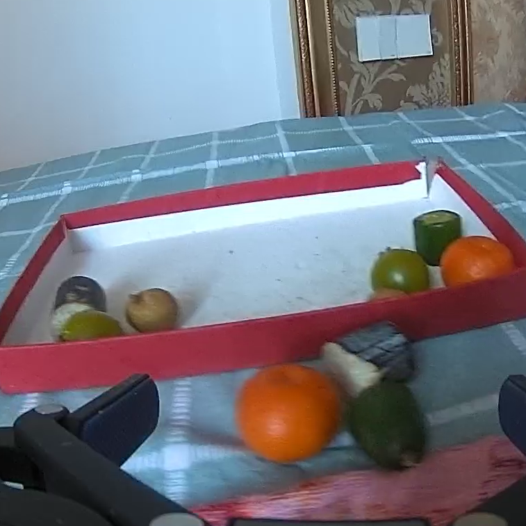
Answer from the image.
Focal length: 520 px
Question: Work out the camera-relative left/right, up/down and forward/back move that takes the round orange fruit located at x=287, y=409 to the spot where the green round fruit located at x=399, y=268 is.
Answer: Right: 2.2 inches, up: 2.0 inches, forward: 3.8 inches

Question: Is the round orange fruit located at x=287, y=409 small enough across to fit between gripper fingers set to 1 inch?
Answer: No

